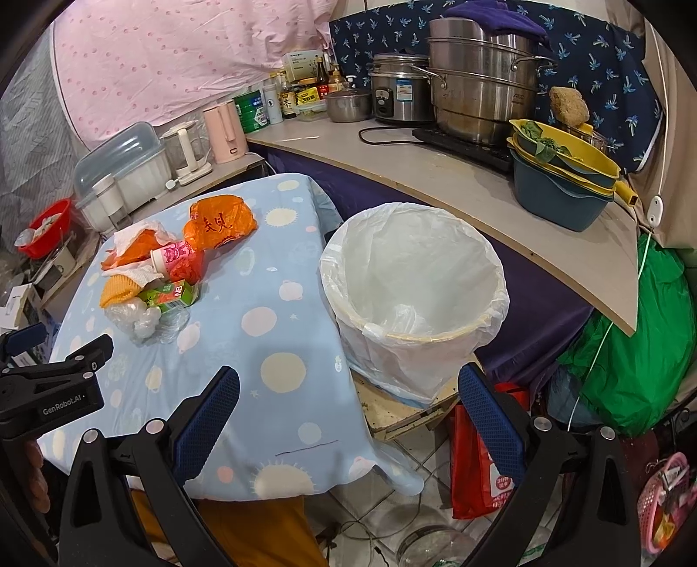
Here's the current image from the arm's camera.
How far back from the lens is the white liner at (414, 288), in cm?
53 cm
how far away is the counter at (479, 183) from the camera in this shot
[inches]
18 in
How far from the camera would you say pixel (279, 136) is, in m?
0.82 m
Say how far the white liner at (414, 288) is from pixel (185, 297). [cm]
41 cm
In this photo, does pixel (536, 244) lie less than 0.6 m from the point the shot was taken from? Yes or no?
yes
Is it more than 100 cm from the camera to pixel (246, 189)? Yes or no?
no
